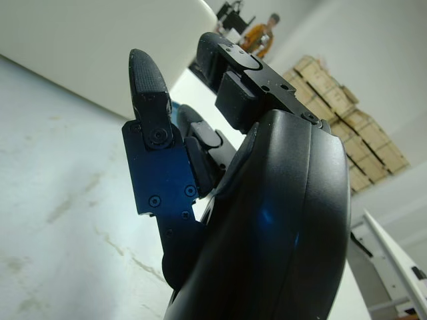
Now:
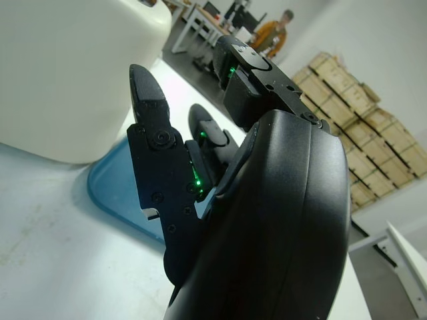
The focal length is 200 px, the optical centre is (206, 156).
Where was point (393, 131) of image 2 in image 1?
[369, 130]
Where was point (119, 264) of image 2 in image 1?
hidden
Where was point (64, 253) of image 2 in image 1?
hidden
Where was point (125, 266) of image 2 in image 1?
hidden
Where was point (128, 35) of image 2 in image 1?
out of view
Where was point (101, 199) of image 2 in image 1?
hidden
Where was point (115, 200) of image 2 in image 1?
hidden
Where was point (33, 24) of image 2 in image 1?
out of view
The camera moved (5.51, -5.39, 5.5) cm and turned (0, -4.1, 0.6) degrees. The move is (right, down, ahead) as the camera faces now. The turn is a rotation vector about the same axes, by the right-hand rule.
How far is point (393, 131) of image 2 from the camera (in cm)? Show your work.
Same point in image 1: (369, 130)
Lens distortion: small
With the camera's turn undone = (369, 130) rotated by (0, 4.1, -0.6) degrees = (394, 126)
Shift in y = 126 - 131 = -5 px, too small to triangulate
Depth by eye ≈ 237.9 cm
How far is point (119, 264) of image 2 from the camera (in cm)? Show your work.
Same point in image 1: hidden, so can't triangulate
Depth by eye ≈ 18.4 cm
